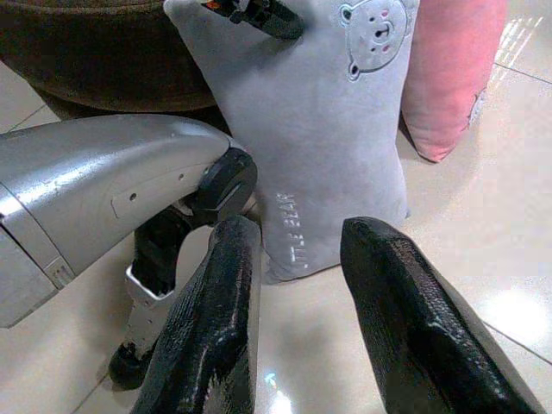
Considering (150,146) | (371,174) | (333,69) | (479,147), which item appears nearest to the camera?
(150,146)

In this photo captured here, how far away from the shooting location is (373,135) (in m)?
0.406

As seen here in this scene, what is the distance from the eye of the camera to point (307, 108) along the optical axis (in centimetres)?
36.8

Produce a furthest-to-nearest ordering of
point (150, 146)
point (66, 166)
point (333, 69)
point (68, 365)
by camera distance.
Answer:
point (68, 365) → point (333, 69) → point (150, 146) → point (66, 166)

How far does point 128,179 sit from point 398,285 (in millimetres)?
219

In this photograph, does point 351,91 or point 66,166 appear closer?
point 66,166

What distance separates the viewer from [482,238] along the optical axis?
578 millimetres

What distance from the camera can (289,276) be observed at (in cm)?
53.3

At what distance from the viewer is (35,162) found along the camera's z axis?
0.661 ft

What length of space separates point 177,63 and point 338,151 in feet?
0.703

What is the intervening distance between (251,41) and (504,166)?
21.51 inches

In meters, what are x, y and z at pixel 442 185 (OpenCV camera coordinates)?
(0.302, -0.035, 0.632)

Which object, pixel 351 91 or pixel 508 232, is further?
pixel 508 232

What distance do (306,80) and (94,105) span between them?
29.8 centimetres

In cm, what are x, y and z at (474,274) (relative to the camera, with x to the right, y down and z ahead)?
(31.5, 11.0, 55.0)

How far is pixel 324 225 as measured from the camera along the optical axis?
46.9 centimetres

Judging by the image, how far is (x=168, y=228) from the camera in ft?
1.211

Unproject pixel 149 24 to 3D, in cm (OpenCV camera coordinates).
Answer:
(-13.2, -19.0, 37.0)

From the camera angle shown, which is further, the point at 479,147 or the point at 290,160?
the point at 479,147

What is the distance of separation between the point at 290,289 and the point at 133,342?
0.798 ft

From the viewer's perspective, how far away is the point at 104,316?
1.851 feet

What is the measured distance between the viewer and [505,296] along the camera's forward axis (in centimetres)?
53.2

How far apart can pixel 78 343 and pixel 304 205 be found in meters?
0.419
